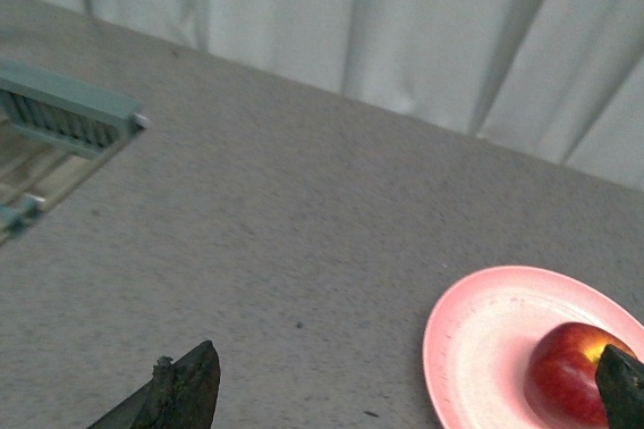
To look directly at the apple, should a person facing the camera head-on turn right or left? Left.
If I crop the image to keep only what lies left of the gripper, will the apple still be in the crop? No.
